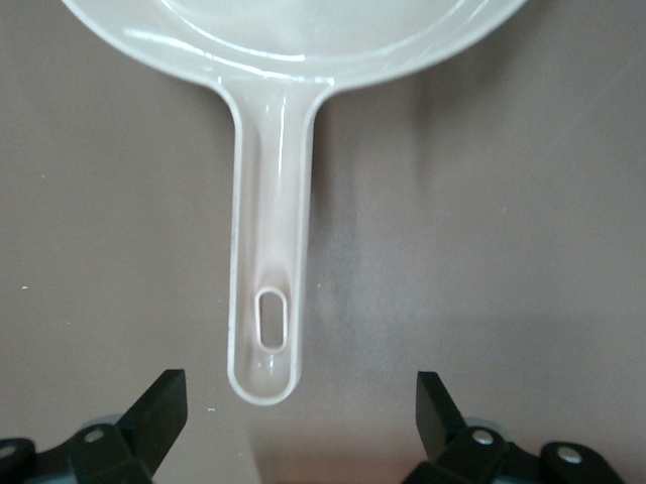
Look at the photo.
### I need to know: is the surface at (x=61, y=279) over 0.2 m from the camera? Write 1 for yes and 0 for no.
1

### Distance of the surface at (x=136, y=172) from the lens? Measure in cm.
24 cm or so.

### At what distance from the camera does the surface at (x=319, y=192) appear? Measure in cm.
Around 23 cm.

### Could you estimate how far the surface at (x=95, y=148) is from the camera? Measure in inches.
The depth is 9 in.

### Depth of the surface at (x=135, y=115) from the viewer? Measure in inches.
It's 9 in away.

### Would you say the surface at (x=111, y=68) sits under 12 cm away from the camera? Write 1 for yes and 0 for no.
0

